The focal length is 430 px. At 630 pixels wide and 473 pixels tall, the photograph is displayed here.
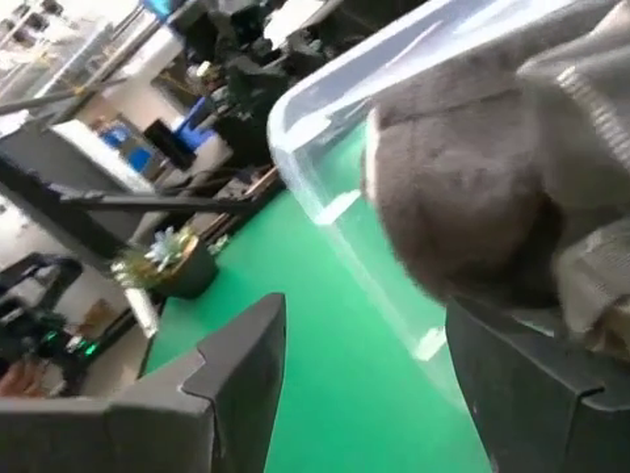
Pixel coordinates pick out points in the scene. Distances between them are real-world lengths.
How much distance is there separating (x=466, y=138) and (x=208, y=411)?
0.285 ft

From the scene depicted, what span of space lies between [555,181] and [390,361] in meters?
0.216

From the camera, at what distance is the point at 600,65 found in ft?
0.254

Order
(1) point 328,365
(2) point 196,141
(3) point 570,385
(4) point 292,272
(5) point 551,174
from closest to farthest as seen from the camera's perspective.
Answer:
(3) point 570,385 < (5) point 551,174 < (1) point 328,365 < (4) point 292,272 < (2) point 196,141

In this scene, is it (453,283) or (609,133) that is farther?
(453,283)

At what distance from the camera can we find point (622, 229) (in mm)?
95

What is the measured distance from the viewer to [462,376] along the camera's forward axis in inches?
3.89

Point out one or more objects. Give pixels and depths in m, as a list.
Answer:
- grey towel (481, 197): 0.116 m

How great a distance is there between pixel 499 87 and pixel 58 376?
971 millimetres

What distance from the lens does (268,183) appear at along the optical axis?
0.822 meters

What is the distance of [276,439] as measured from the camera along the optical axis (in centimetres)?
31.7

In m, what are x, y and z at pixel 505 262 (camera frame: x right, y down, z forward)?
(0.058, 0.008, 0.129)

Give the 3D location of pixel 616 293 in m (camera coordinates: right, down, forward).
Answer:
(0.071, 0.014, 0.099)

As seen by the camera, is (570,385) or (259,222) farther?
(259,222)

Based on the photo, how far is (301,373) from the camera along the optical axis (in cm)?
35.2

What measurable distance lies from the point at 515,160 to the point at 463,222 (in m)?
0.022

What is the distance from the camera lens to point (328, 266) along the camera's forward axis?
445 millimetres

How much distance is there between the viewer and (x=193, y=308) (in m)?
0.654
